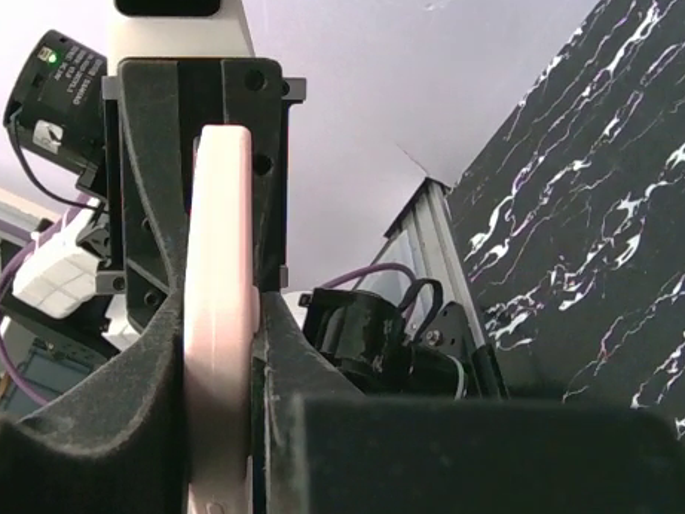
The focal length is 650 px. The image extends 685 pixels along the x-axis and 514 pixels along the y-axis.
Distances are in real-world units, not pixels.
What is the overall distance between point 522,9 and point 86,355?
552 mm

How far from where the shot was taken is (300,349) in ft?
0.344

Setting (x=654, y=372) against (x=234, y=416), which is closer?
(x=234, y=416)

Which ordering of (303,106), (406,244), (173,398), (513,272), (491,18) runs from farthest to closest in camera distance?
(406,244) > (303,106) > (491,18) > (513,272) > (173,398)

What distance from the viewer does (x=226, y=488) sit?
4.46 inches

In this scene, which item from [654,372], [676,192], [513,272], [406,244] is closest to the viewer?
[654,372]

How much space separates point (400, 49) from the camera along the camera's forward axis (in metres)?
0.702

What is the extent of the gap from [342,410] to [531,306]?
20.39 inches

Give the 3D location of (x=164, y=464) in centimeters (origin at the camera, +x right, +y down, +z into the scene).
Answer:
(-2.3, 2.7, 8.1)

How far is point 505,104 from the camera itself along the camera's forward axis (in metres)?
0.740

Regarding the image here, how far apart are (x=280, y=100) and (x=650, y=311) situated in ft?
0.988

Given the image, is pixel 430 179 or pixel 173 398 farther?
pixel 430 179

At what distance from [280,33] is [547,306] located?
39.8 centimetres

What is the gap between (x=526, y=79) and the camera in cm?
72.3

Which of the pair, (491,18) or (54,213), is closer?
(491,18)

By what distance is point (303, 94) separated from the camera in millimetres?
259

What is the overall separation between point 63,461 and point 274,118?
7.86 inches

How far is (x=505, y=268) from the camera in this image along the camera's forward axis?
1.930ft

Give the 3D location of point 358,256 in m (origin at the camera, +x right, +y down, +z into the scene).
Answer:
(0.019, -0.002, 0.871)

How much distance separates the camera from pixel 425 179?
2.640ft

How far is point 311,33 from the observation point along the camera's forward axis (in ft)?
2.260

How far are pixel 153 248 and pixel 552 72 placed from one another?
1.760 feet

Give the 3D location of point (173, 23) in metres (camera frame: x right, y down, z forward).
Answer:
(-0.066, -0.092, 0.242)
